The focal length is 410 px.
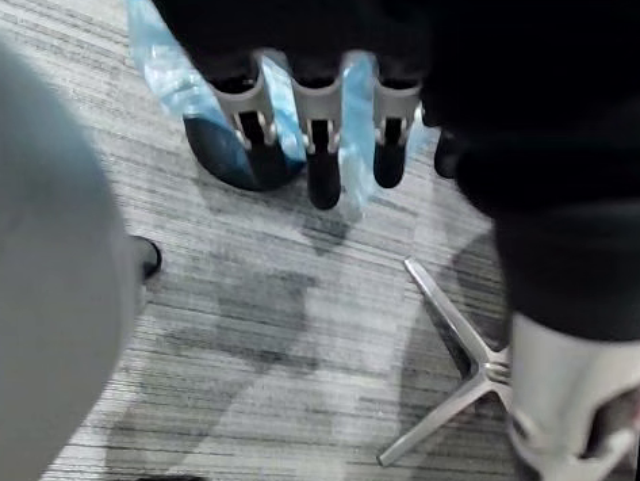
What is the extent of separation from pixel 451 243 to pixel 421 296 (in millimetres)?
115

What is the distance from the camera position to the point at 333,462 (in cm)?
59.1

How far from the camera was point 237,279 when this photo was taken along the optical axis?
59.1 centimetres

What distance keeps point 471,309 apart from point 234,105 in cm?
66.1

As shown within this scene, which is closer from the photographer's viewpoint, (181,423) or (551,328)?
(551,328)

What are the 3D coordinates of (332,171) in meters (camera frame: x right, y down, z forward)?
(0.006, -0.028, 0.173)

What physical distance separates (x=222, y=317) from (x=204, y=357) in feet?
0.185

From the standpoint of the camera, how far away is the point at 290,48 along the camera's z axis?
7.5 centimetres

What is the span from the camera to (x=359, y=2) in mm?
60

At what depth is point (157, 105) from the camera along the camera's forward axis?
23.37 inches

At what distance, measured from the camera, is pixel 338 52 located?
71 millimetres

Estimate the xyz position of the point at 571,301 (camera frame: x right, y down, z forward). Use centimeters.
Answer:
(3.8, 0.9, 5.8)

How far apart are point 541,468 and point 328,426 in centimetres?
56.8

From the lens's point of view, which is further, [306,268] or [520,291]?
[306,268]

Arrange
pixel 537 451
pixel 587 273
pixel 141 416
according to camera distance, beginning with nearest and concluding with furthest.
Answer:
pixel 587 273 < pixel 537 451 < pixel 141 416

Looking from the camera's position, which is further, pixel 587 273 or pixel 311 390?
pixel 311 390

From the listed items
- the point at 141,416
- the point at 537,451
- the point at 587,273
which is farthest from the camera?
the point at 141,416

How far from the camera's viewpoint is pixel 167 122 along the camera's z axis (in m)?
0.594

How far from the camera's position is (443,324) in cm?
68.3

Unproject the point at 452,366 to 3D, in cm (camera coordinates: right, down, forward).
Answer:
(23.1, 21.8, 67.6)

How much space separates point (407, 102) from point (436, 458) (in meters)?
0.660

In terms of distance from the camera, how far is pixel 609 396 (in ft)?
0.202

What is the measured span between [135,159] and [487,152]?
1.921 ft
